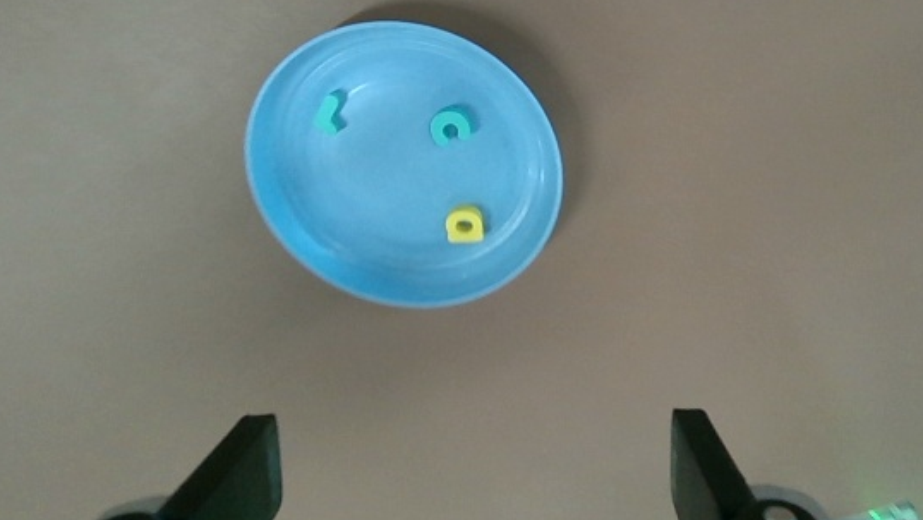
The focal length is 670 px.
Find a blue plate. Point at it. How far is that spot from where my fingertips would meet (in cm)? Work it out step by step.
Where the fingertips would meet: pixel (480, 427), depth ≈ 16.4 cm
Blue plate: pixel (388, 126), depth ≈ 42.0 cm
Ahead = object depth - fingertip depth = 42.0 - 16.4 = 25.6 cm
Right of the fingertips ≈ -7.4 cm
Down from the fingertips ≈ -9.3 cm
Total distance = √(ahead² + right² + down²) = √(25.6² + (-7.4)² + (-9.3)²) = 28.2 cm
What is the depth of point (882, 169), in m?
0.420
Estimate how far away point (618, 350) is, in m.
0.499
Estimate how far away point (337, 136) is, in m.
0.425
